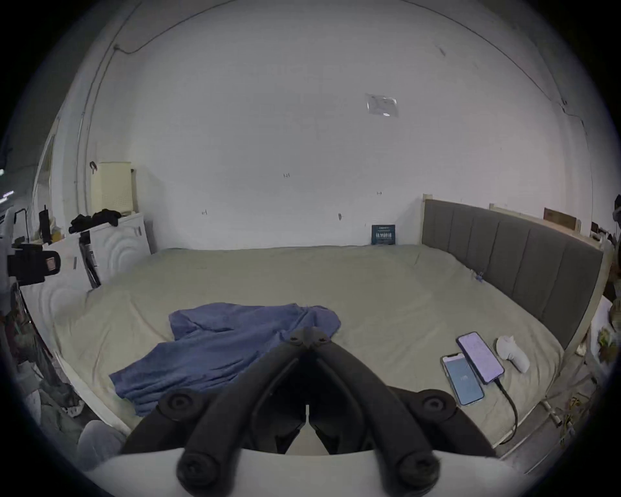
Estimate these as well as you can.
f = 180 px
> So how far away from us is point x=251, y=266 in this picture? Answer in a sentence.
In camera coordinates, point x=251, y=266 has a depth of 88.8 cm.
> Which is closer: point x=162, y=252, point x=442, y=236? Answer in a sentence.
Measured from the camera, the closer of point x=162, y=252 and point x=442, y=236 is point x=442, y=236.
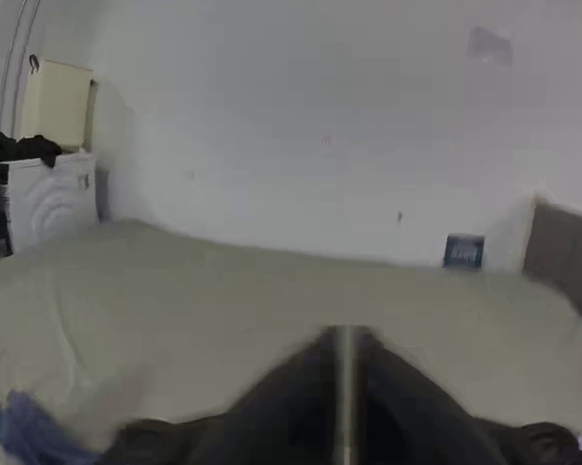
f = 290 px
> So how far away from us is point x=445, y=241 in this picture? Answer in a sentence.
In camera coordinates, point x=445, y=241 has a depth of 109.8 cm.
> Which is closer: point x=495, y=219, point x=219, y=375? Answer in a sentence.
Measured from the camera, the closer of point x=495, y=219 and point x=219, y=375 is point x=219, y=375.
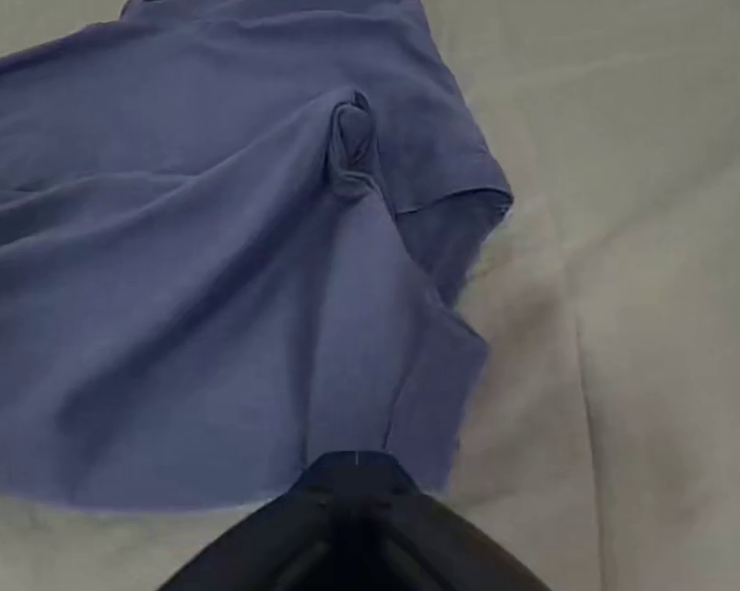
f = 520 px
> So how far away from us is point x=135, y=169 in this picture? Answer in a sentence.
In camera coordinates, point x=135, y=169 has a depth of 23.4 cm.
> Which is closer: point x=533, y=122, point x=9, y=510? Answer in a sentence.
Measured from the camera, the closer of point x=533, y=122 and point x=9, y=510 is point x=9, y=510.
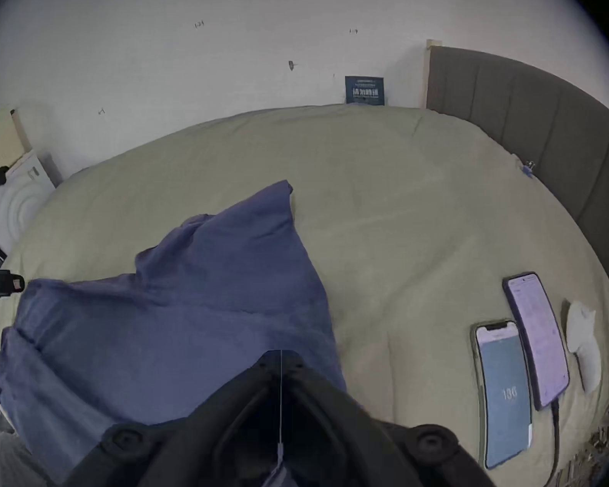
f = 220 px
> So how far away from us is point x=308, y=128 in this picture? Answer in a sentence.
In camera coordinates, point x=308, y=128 has a depth of 52.2 cm.
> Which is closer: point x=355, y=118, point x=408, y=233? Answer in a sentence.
Measured from the camera, the closer of point x=355, y=118 and point x=408, y=233 is point x=408, y=233.
